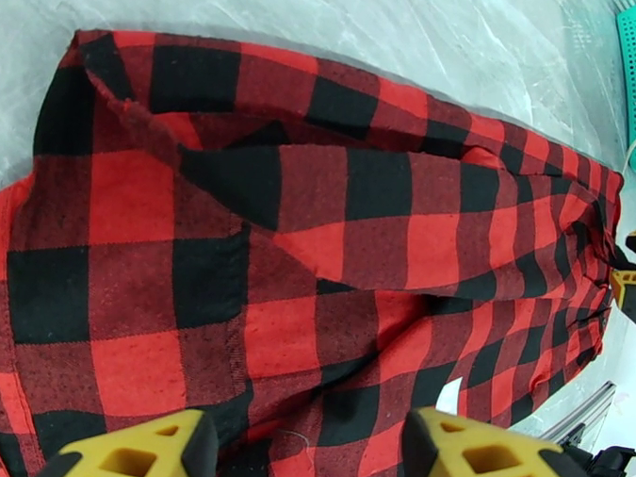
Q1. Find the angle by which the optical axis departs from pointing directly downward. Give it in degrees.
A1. roughly 30 degrees

